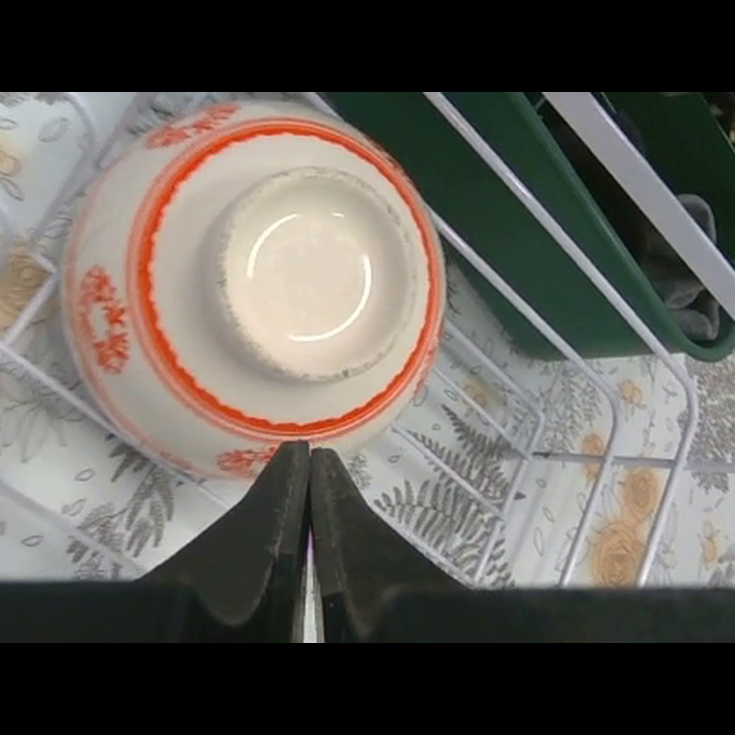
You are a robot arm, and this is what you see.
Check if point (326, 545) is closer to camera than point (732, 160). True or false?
true

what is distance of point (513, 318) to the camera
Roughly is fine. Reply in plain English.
The camera depth at point (513, 318) is 13 in.

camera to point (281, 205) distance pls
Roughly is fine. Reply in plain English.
The estimated depth of point (281, 205) from the camera is 6 in.

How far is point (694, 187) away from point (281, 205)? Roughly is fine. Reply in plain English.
Taking depth into account, point (694, 187) and point (281, 205) are 10 in apart.

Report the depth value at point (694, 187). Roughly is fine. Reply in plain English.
In camera coordinates, point (694, 187) has a depth of 14 in.

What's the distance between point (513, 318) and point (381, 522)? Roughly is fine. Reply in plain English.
The real-world distance between point (513, 318) and point (381, 522) is approximately 9 in.

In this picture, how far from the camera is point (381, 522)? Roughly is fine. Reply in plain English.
The distance between the camera and point (381, 522) comes out to 4 in.

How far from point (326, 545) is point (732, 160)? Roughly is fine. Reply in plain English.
As the crow flies, point (732, 160) to point (326, 545) is 13 in.

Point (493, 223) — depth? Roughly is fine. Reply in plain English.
The z-distance from the camera to point (493, 223) is 11 in.

